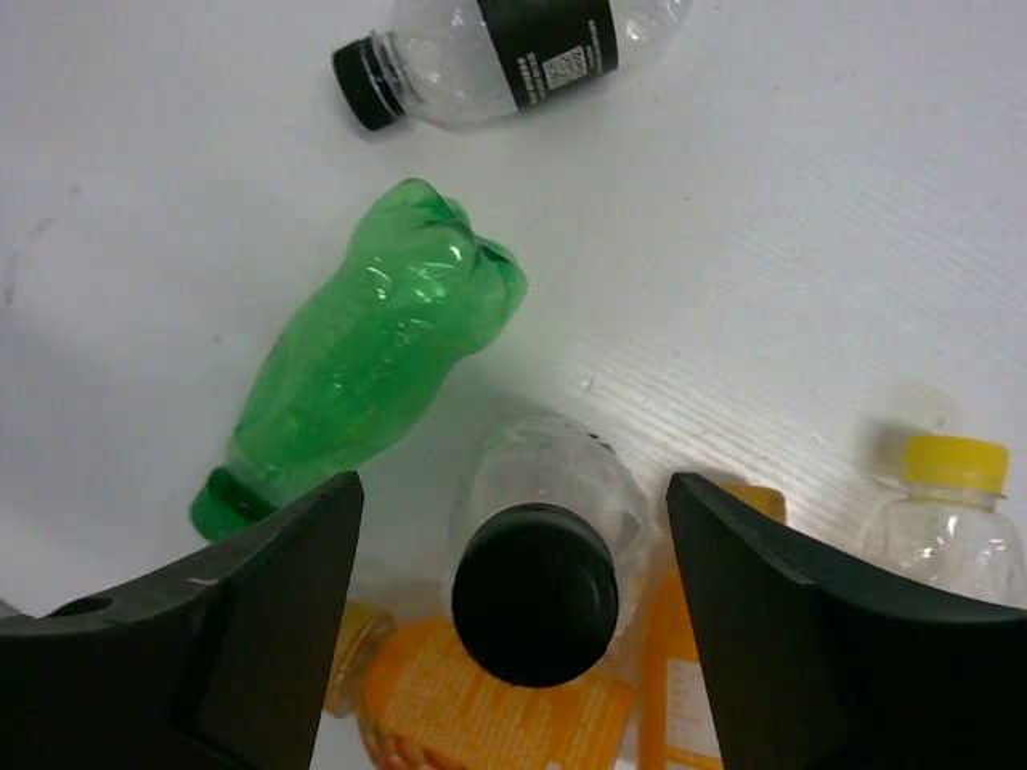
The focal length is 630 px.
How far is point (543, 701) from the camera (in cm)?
19.9
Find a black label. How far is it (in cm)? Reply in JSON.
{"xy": [554, 44], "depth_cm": 21.7}
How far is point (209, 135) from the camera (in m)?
0.267
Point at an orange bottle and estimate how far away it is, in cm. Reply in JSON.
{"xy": [676, 721], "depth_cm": 19.8}
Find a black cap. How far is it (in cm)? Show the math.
Position in the image: (536, 581)
Opposite edges: (534, 504), (534, 687)
Span in the image = 687 − 504 = 183 px
Physical span ≈ 2.9 cm
Depth = focal length × physical span ÷ span in the image = 630 × 2.9 ÷ 183 = 10.0 cm
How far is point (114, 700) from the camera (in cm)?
6.0
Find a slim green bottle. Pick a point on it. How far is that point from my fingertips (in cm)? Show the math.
Where the fingertips would meet: pixel (513, 488), depth ≈ 14.9 cm
Slim green bottle: pixel (422, 292), depth ≈ 19.9 cm
Ahead = object depth − fingertip depth = 19.9 − 14.9 = 5.0 cm
Right of the fingertips ≈ -2.9 cm
Down from the fingertips ≈ -5.4 cm
Straight-line distance = √(ahead² + right² + down²) = √(5.0² + (-2.9)² + (-5.4)²) = 7.9 cm
